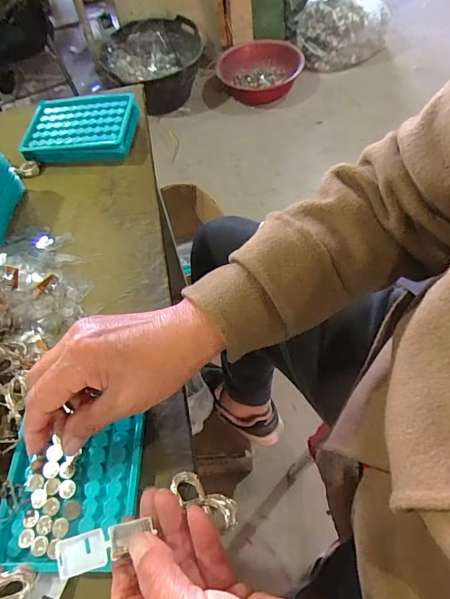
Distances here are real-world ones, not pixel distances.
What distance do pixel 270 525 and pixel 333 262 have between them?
0.78 m

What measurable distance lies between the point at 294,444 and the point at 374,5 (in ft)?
5.33

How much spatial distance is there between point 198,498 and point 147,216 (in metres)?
0.28

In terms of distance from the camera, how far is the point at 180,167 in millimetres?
1490

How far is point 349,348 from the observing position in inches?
18.73

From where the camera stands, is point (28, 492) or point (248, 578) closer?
point (28, 492)

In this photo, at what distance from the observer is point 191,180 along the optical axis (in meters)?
1.52

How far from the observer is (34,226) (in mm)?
439

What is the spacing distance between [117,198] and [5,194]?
0.12 metres

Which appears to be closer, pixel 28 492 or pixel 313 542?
pixel 28 492

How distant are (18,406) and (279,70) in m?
1.83

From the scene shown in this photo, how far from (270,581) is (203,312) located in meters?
0.79

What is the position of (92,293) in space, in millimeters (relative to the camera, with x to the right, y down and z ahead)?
(-126, -6, 388)

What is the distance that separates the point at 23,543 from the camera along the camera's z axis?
10.50 inches

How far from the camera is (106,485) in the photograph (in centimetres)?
28.7

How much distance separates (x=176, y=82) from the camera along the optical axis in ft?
5.36

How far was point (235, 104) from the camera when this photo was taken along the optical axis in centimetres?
171.1

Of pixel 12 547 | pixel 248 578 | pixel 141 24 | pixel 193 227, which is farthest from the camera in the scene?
pixel 141 24

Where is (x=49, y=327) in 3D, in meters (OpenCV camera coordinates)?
(-0.159, 0.025, 0.372)

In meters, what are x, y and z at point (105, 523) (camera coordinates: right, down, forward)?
(-0.080, 0.150, 0.273)

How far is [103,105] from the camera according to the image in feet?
1.64

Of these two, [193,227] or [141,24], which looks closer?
[193,227]

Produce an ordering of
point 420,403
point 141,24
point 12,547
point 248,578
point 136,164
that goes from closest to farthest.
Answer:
point 420,403 < point 12,547 < point 136,164 < point 248,578 < point 141,24
